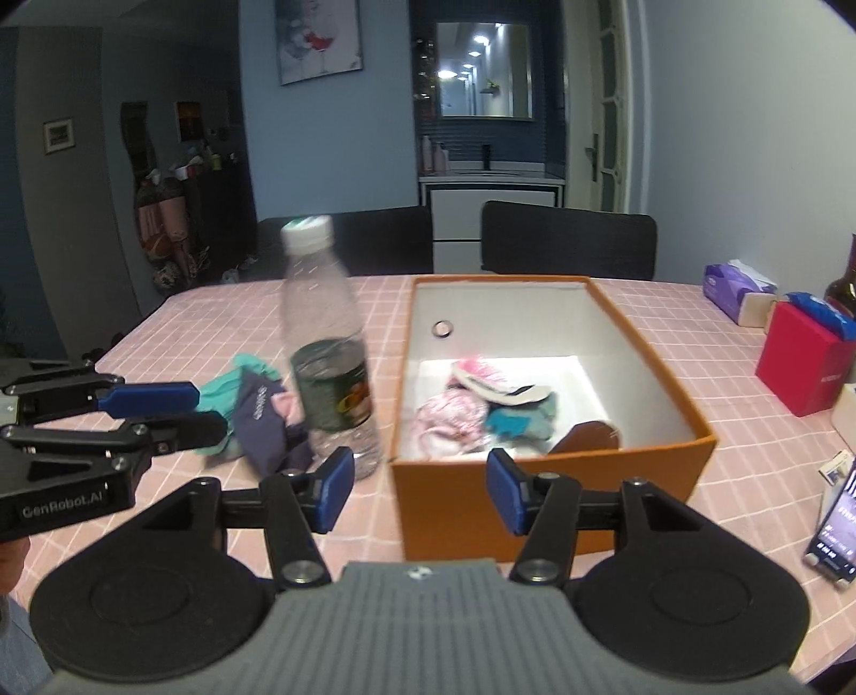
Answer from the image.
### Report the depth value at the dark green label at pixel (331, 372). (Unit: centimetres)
About 29.3 cm

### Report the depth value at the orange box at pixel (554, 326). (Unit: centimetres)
About 49.9 cm

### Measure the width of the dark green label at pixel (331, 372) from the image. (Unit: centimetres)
About 5.6 cm

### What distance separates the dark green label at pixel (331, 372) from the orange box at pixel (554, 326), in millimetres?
About 318 mm

